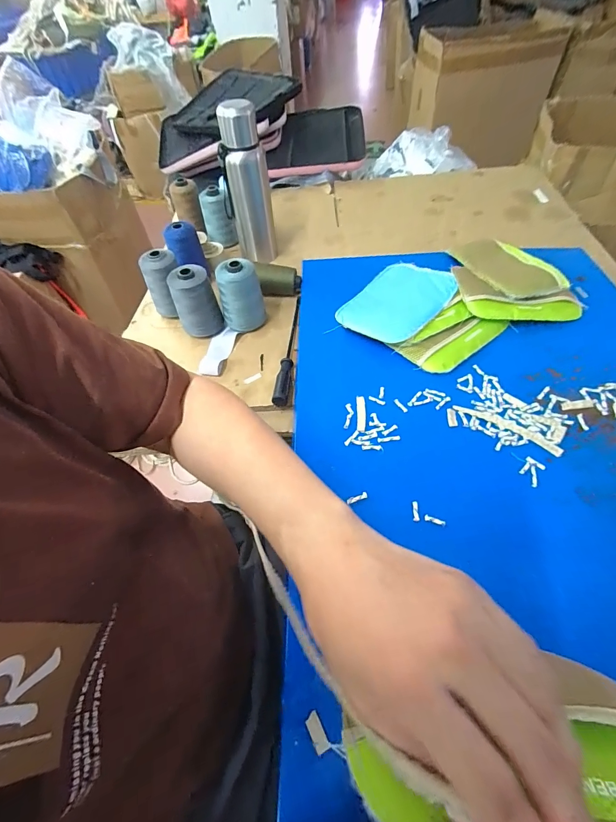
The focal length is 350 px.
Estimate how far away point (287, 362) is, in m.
0.59
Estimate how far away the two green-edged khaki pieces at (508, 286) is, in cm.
61.9
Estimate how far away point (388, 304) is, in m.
0.59
